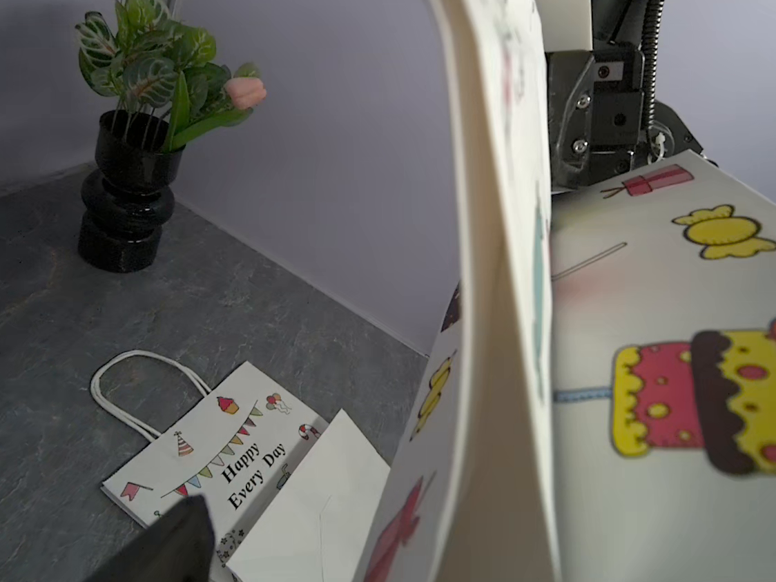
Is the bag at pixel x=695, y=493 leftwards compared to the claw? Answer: No
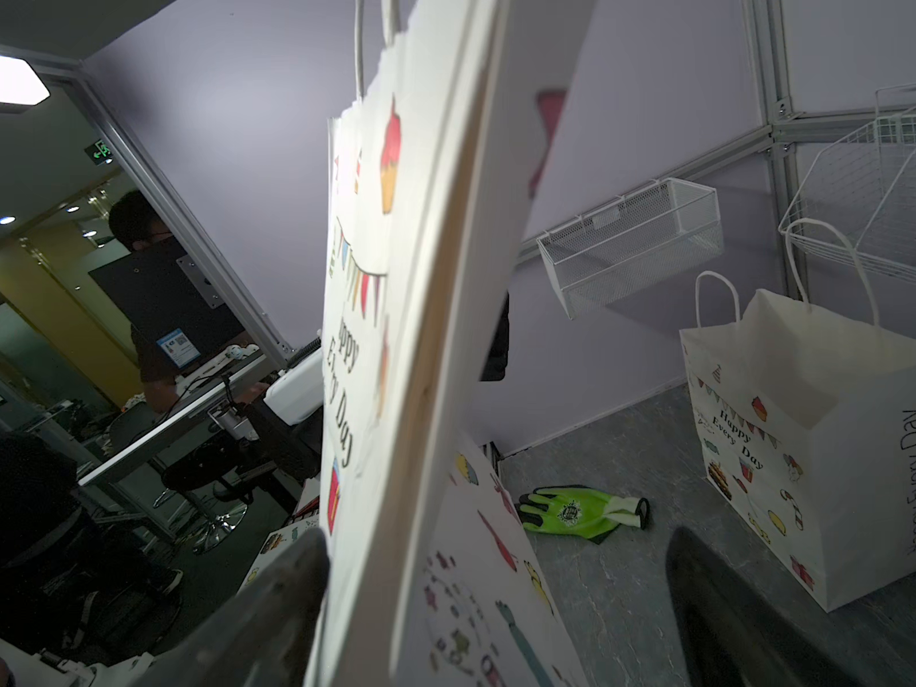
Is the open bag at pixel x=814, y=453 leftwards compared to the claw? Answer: No
